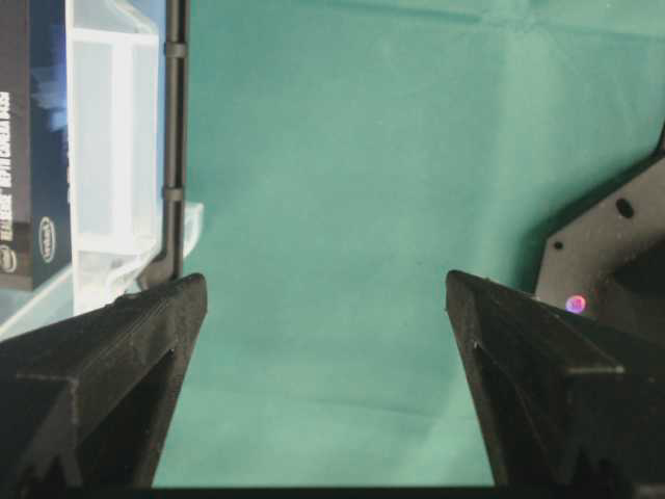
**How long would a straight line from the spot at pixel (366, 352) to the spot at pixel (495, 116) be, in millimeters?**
160 mm

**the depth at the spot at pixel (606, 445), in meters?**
0.085 m

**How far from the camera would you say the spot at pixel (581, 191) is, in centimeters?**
38.0 cm

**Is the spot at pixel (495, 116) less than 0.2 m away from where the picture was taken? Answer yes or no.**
no

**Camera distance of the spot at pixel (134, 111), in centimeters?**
22.0 cm

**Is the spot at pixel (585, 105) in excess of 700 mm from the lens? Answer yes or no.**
no

